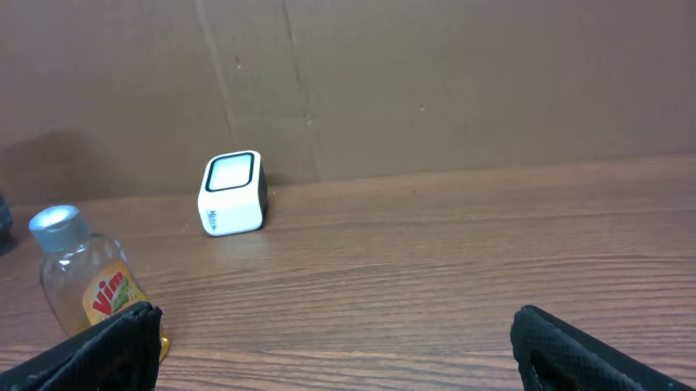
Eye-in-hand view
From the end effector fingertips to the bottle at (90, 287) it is 26.3 centimetres.
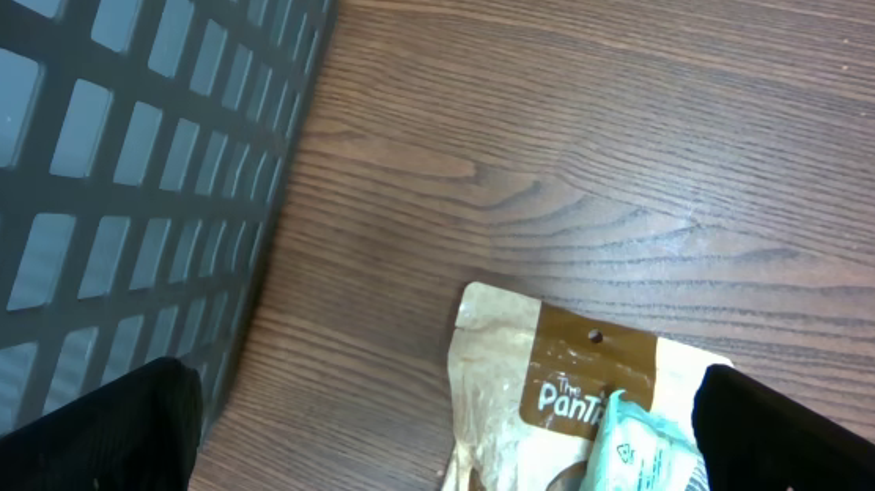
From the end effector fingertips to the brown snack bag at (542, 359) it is 19.0 centimetres.
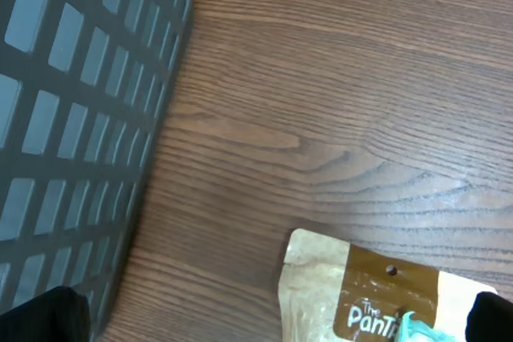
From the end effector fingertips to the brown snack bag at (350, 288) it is 19.0 centimetres.
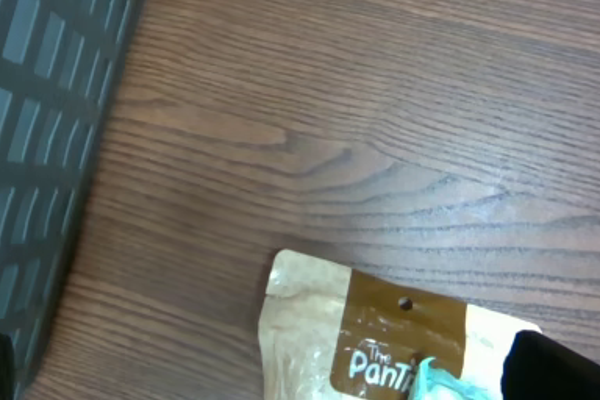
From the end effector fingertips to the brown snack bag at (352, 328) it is 18.9 centimetres.
